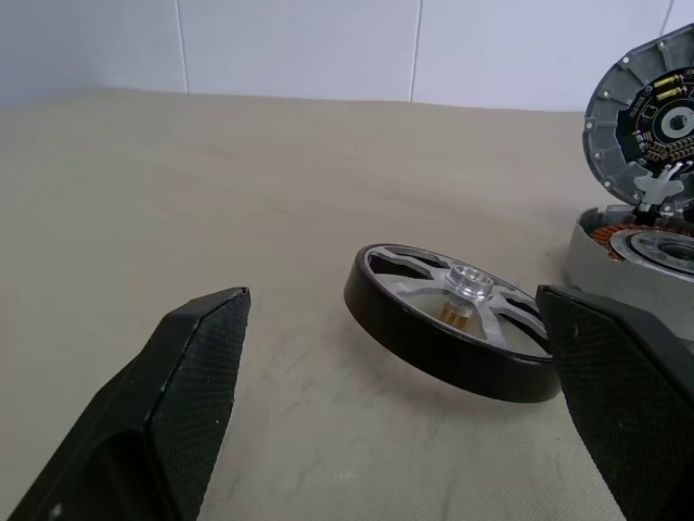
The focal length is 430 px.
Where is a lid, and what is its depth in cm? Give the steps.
Position in the image: (640, 114)
Opposite edges: (638, 48), (638, 203)
Apparent size = 203 - 48 = 155 px
Real size: about 7.7 cm
Distance from the camera = focal length * real size / apparent size = 430 * 7.7 / 155 = 21.4 cm
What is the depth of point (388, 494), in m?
0.105
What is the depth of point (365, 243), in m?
0.223
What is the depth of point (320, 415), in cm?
12.5
